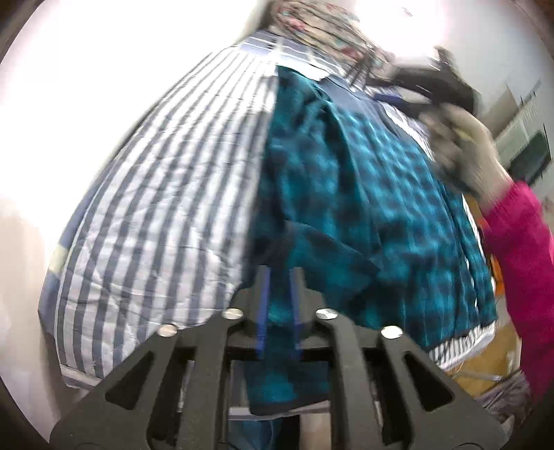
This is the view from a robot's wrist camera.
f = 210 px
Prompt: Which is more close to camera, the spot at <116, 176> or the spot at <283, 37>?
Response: the spot at <116, 176>

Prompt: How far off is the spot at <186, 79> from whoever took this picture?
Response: 299 mm

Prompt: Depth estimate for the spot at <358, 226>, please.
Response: 241 mm

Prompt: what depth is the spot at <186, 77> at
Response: 302 mm

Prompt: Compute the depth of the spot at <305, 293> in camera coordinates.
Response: 95 mm

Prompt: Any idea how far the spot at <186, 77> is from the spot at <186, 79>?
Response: 10 mm

